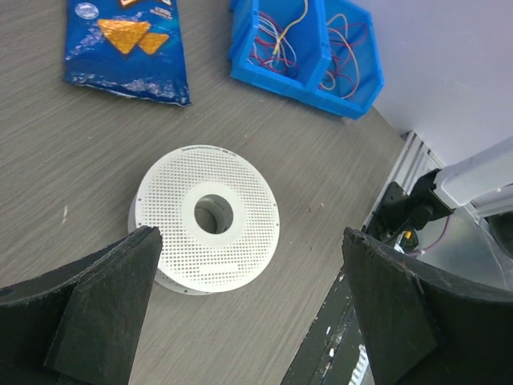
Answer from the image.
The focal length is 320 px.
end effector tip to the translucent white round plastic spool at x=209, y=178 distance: 28.8 centimetres
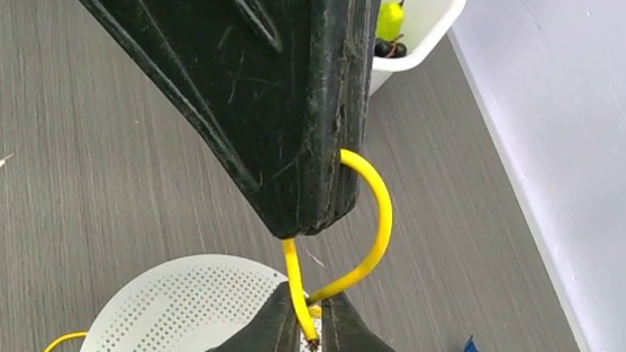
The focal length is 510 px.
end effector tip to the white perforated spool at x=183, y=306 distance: 24.6 centimetres
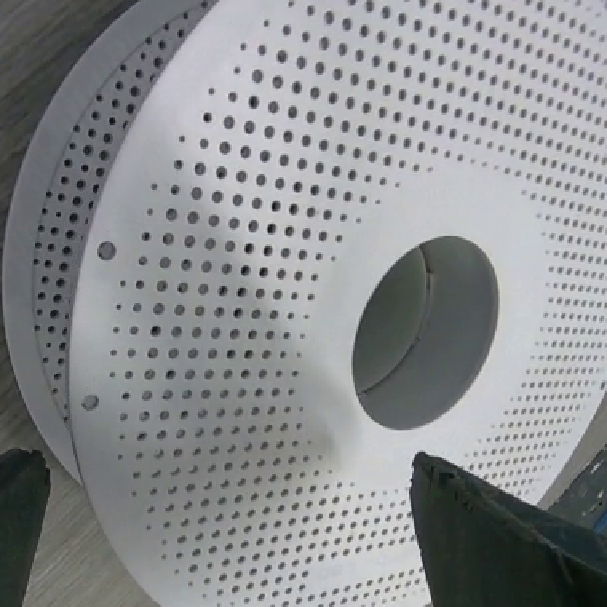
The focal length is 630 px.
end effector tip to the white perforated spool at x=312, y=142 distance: 7.4 centimetres
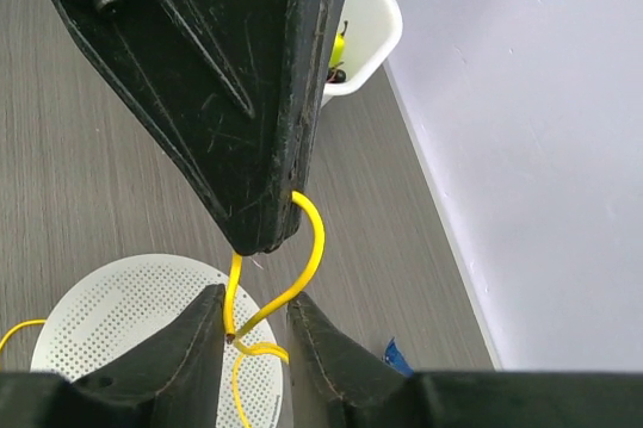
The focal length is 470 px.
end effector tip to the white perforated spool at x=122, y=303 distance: 24.7 centimetres
